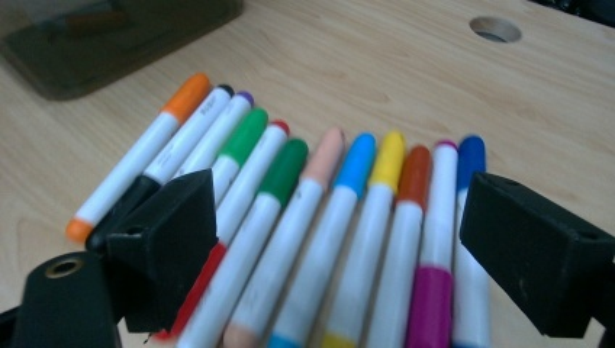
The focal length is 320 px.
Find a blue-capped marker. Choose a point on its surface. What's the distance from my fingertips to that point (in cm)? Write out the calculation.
Where the fingertips would meet: pixel (331, 192), depth ≈ 11.2 cm
Blue-capped marker: pixel (303, 299), depth ≈ 13.9 cm
Forward = object depth - fingertip depth = 13.9 - 11.2 = 2.7 cm
Right of the fingertips ≈ -1.0 cm
Down from the fingertips ≈ 4.9 cm
Straight-line distance = sqrt(forward^2 + right^2 + down^2) = sqrt(2.7^2 + (-1.0)^2 + 4.9^2) = 5.7 cm
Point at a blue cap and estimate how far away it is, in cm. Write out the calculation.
Location: (357, 164)
Opposite edges: (346, 159), (370, 168)
Size in the image = sqrt((370 - 346)^2 + (168 - 159)^2) = 26 px
Real size ≈ 1.5 cm
Distance = focal length * real size / size in the image = 320 * 1.5 / 26 = 18.5 cm
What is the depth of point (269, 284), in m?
0.142
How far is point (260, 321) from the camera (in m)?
0.134
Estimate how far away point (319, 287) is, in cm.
14.5
